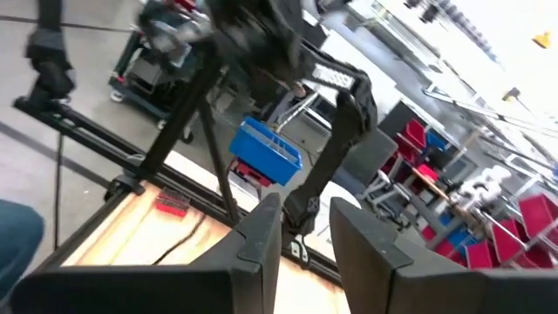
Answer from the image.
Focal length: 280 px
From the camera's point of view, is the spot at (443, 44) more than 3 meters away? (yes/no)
yes

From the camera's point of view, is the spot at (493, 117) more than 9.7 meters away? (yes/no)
no

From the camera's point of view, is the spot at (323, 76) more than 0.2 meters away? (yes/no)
yes

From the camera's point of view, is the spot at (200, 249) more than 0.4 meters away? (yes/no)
yes

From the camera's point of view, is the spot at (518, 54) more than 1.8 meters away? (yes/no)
yes

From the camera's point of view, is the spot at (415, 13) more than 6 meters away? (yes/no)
no

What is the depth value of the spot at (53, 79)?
around 0.54 meters

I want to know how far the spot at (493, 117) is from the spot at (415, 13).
around 2.16 meters

